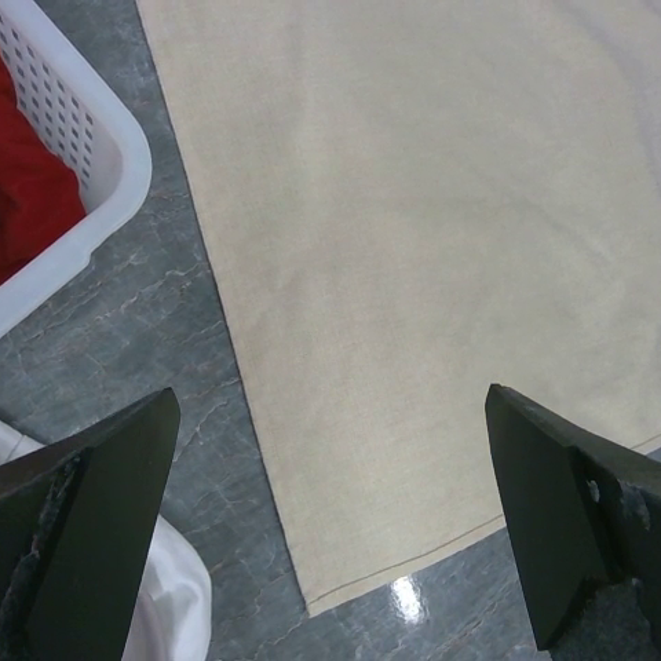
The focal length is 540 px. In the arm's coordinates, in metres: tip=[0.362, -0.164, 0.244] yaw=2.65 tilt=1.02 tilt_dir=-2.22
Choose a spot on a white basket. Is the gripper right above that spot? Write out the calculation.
White basket: pixel (83, 123)
Where the gripper would land: (247, 399)
Gap right in the image ≈ -0.097 m
Gap up in the image ≈ 0.142 m
Image right, in the arm's axes = (cos(yaw), sin(yaw)) = (cos(2.65), sin(2.65)) = (-0.882, 0.472)
Image up, in the arm's axes = (-sin(yaw), cos(yaw)) = (-0.472, -0.882)
Move = gap right * image right + gap up * image up = -0.097 * (-0.882, 0.472) + 0.142 * (-0.472, -0.882) = (0.019, -0.171) m
Target = tip + move = (0.362, -0.164) + (0.019, -0.171) = (0.381, -0.335) m
Distance to move = sqrt(0.019^2 + (-0.171)^2) = 0.172 m
Lined up (within 0.02 m)? 0.172 >= 0.02, so no
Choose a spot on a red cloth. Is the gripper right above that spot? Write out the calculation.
Red cloth: pixel (30, 192)
Where the gripper would land: (247, 399)
Gap right in the image ≈ -0.127 m
Gap up in the image ≈ 0.114 m
Image right, in the arm's axes = (cos(yaw), sin(yaw)) = (cos(2.65), sin(2.65)) = (-0.882, 0.472)
Image up, in the arm's axes = (-sin(yaw), cos(yaw)) = (-0.472, -0.882)
Move = gap right * image right + gap up * image up = -0.127 * (-0.882, 0.472) + 0.114 * (-0.472, -0.882) = (0.058, -0.160) m
Target = tip + move = (0.362, -0.164) + (0.058, -0.160) = (0.420, -0.324) m
Distance to move = sqrt(0.058^2 + (-0.160)^2) = 0.170 m
Lined up (within 0.02 m)? 0.170 >= 0.02, so no
